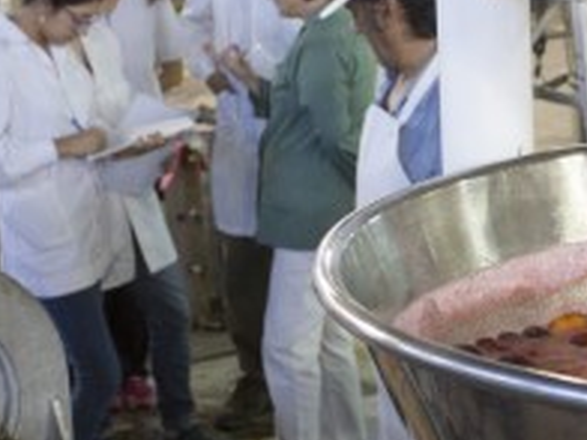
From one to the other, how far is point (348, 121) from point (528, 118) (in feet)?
5.85

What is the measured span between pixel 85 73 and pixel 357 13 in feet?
3.00

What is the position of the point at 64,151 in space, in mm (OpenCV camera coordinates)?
(-496, -151, 4175)

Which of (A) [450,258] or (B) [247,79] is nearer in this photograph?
(A) [450,258]

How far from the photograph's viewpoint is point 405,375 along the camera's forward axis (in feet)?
3.62

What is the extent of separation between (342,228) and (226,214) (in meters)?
3.36

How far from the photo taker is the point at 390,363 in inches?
44.2

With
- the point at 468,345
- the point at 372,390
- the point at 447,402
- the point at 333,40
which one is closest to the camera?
the point at 447,402

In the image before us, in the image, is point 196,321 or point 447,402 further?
point 196,321

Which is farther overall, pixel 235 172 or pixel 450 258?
pixel 235 172

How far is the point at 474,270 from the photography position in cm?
148

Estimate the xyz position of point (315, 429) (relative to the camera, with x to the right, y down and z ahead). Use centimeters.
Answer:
(5, 47, 430)

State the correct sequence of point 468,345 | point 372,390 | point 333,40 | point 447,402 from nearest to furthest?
point 447,402, point 468,345, point 333,40, point 372,390

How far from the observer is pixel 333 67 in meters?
3.98

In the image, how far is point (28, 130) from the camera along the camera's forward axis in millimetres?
4178

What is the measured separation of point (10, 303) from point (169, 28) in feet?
8.55

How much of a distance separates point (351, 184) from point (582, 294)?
8.18 ft

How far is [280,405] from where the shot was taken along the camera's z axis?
4295 millimetres

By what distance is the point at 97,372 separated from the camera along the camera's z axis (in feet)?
14.3

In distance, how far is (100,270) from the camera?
429 centimetres

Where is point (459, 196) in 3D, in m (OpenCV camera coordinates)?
(0.13, -0.02, 1.47)

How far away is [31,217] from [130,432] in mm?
961

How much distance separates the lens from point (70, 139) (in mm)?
4181
